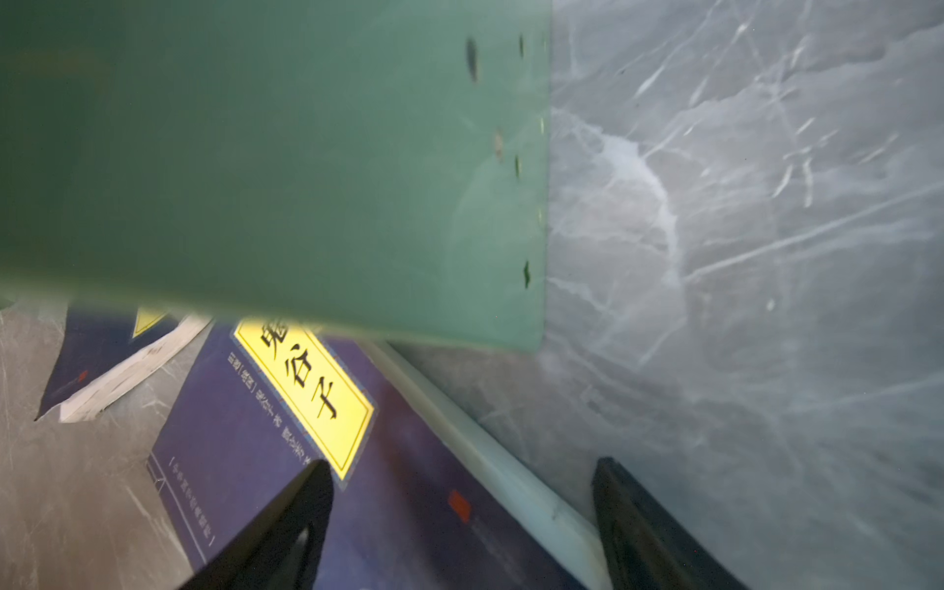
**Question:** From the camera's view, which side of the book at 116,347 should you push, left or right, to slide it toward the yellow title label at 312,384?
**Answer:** left

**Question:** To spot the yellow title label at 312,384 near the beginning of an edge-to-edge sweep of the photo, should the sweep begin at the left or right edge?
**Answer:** left

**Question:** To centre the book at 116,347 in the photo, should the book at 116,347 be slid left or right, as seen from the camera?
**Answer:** right

